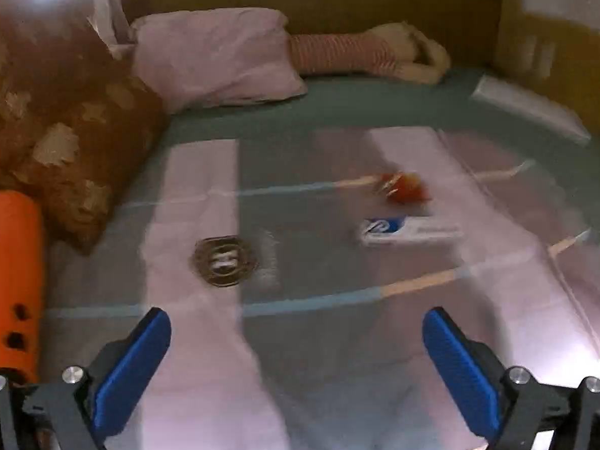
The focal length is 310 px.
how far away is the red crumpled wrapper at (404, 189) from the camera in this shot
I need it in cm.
About 42.0 cm.
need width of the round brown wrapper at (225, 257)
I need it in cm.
About 7.9 cm.
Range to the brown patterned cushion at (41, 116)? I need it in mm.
About 319 mm.
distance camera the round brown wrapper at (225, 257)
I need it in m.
About 0.365 m.
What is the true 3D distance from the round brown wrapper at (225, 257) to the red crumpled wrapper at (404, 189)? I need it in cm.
About 26.1 cm.
